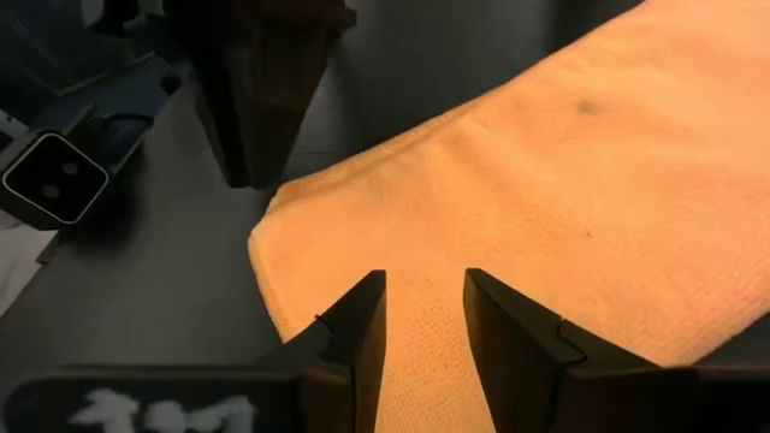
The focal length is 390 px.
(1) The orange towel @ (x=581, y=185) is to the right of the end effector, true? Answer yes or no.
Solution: yes
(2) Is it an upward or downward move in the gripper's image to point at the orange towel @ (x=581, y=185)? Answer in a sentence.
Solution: Go up.
